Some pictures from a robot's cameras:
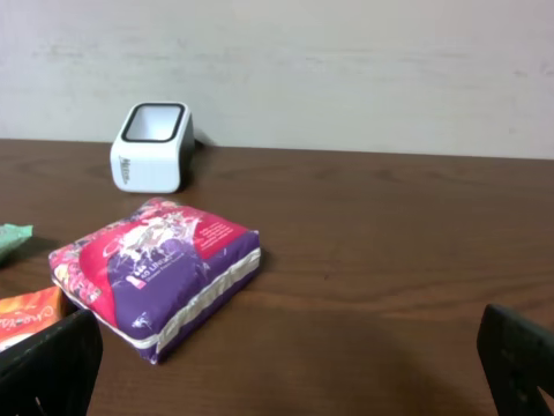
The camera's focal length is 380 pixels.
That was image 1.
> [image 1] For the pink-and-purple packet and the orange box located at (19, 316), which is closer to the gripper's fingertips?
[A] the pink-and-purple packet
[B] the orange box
[A] the pink-and-purple packet
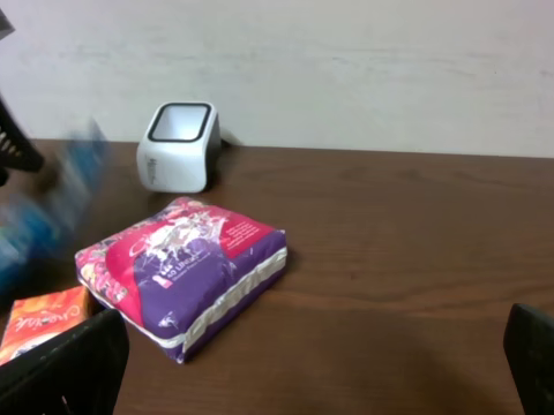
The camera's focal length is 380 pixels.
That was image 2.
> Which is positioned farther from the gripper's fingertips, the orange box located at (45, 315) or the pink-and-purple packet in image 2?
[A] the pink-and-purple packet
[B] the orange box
[B] the orange box
